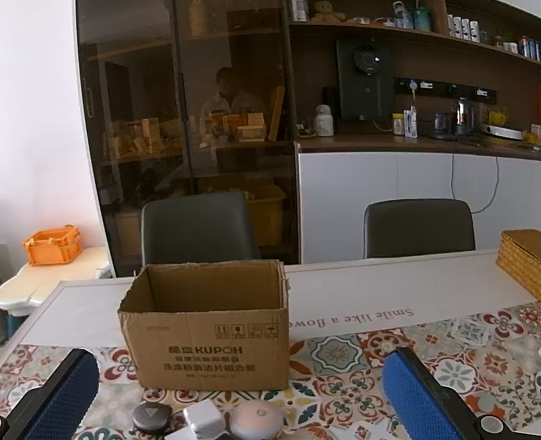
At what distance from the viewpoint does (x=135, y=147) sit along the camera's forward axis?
133.6cm

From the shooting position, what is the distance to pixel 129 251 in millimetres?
1479

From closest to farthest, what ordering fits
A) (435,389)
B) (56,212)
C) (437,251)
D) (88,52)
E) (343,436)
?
(435,389), (343,436), (437,251), (88,52), (56,212)

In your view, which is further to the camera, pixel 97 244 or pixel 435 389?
pixel 97 244

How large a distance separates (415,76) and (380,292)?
52.21 inches

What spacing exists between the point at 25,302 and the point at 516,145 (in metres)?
2.457

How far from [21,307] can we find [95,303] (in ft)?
2.806

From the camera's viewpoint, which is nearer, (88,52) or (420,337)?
(420,337)

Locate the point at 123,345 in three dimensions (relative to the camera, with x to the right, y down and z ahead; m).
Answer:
(-0.278, 0.236, 0.577)

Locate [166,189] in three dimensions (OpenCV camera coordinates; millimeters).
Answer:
(-440, -135, 1410)

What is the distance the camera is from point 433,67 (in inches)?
60.34

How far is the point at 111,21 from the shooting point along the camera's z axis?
3.647 feet

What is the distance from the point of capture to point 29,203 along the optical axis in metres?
1.642

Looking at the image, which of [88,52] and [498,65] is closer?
[88,52]

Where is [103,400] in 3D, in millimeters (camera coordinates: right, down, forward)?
(-263, 283, 439)

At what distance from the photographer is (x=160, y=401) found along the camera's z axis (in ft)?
1.466

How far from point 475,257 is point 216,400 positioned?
803 mm

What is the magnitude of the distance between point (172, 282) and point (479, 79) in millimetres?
1911

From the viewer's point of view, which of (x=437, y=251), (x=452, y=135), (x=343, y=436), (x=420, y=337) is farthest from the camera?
(x=452, y=135)

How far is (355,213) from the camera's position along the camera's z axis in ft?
4.295

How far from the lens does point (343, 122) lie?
1569 mm

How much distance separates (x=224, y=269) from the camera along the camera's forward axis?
1.801 feet

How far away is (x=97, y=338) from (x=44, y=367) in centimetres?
13.0
